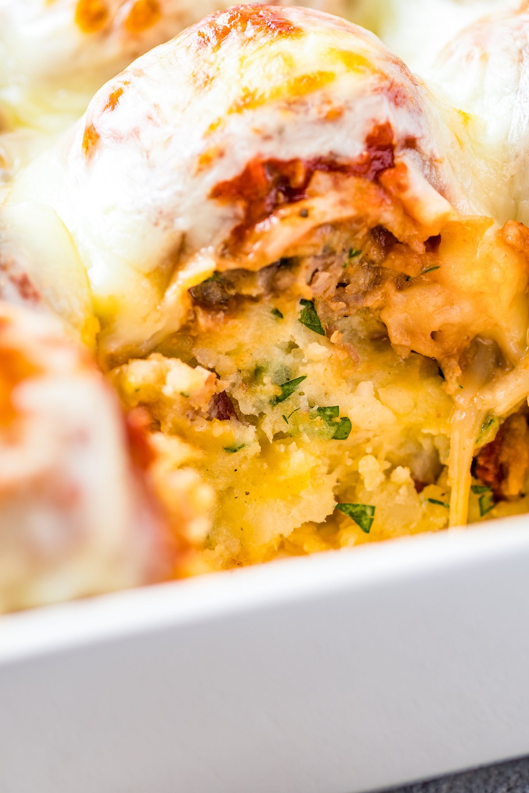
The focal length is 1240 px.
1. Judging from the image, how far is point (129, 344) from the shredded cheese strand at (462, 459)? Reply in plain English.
Around 52 mm.
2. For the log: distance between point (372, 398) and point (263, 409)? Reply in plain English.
About 16 mm.
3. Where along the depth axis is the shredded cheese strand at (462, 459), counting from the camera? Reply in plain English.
The camera is 183 mm from the shredded cheese strand at (462, 459).
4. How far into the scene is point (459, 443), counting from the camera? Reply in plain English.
It's 183 mm away.
